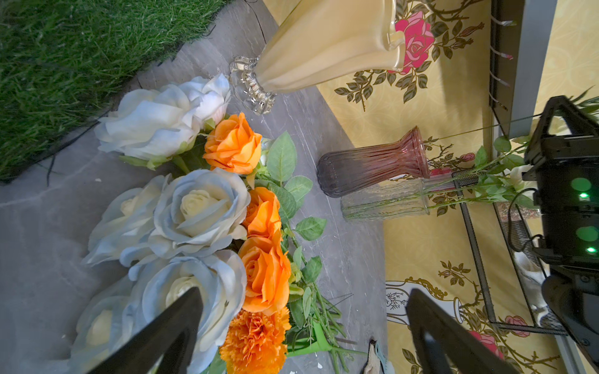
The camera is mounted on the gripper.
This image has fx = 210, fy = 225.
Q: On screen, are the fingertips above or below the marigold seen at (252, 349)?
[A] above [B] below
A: A
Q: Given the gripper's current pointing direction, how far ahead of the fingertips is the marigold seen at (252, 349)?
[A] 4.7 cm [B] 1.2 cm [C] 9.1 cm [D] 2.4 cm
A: A
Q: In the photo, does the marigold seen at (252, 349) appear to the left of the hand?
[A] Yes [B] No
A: A
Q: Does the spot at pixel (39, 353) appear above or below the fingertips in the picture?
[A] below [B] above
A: A
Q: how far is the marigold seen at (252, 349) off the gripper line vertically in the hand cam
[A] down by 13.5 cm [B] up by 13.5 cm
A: A
